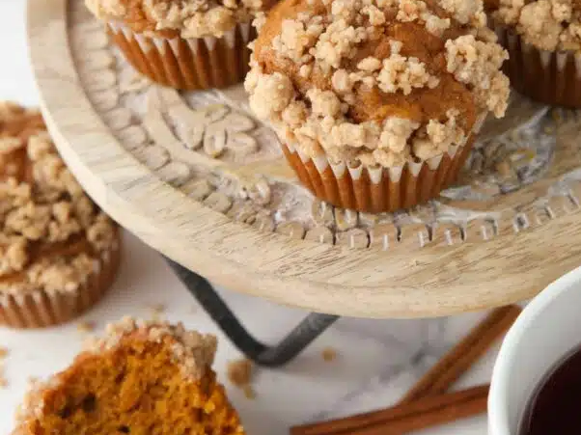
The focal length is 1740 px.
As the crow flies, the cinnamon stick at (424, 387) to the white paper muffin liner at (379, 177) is 4.3 in.
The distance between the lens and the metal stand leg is 22.1 in.
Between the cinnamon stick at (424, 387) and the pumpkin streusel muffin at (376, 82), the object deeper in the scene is the cinnamon stick.
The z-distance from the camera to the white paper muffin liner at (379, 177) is 19.1 in.
